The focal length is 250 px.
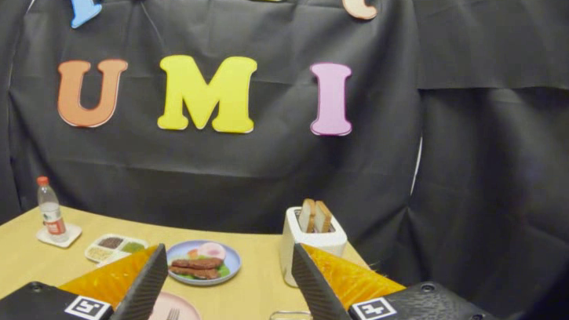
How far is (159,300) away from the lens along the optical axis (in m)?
0.390

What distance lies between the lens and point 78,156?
0.716 m

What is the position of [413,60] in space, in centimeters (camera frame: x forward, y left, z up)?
(88.4, -56.6, 45.4)

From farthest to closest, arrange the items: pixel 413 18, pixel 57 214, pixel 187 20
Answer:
pixel 413 18
pixel 187 20
pixel 57 214

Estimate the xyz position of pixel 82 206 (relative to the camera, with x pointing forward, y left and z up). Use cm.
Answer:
(74.9, 78.2, -24.1)

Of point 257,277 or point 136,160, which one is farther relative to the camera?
point 136,160

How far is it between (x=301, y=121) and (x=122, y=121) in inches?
25.28

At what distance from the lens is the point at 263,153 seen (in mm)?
879

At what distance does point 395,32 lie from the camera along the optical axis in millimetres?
874

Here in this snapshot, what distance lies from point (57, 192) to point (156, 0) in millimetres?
981

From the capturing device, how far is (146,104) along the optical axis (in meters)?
0.756

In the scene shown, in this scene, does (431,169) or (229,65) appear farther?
(431,169)

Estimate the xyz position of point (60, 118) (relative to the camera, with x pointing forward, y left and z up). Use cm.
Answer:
(66.6, 83.8, 16.1)

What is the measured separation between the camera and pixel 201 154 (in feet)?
2.742

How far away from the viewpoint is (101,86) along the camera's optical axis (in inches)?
27.38

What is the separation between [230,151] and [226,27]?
51.4 centimetres

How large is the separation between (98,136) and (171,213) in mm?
427

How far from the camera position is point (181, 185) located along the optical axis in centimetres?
83.6

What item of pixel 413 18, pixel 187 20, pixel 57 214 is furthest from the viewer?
pixel 413 18

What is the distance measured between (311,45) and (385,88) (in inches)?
13.75

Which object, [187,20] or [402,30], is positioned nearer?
[187,20]

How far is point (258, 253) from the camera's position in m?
0.686

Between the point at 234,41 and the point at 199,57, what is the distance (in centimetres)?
13.9
